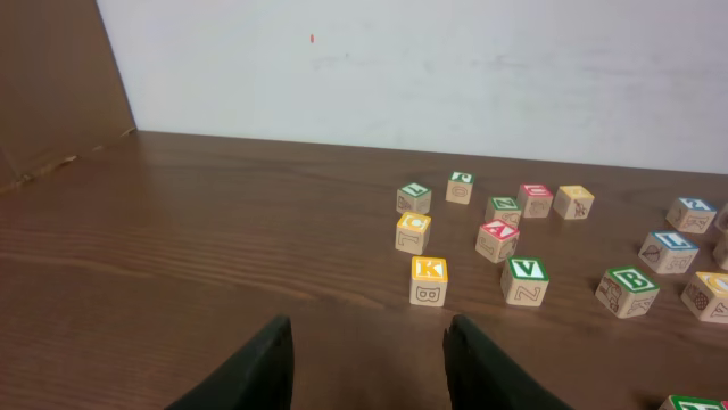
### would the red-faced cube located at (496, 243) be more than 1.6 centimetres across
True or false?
true

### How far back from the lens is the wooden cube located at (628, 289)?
~30.0 centimetres

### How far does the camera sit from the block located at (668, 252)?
~34.7 centimetres

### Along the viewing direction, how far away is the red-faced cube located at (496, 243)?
~36.1 centimetres

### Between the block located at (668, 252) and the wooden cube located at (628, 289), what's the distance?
~8.9 centimetres

